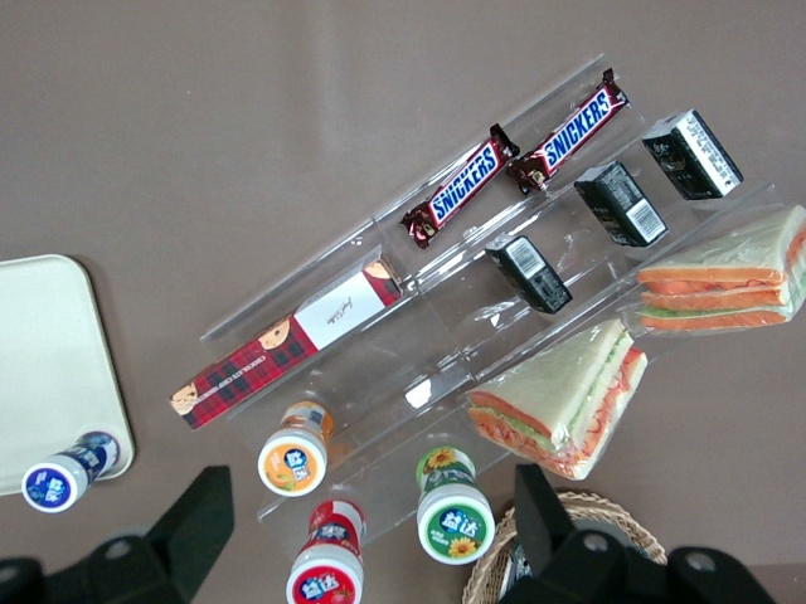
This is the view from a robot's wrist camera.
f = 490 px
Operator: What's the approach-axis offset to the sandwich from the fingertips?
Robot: 17.1 cm.
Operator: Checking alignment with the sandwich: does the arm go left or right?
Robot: Right.
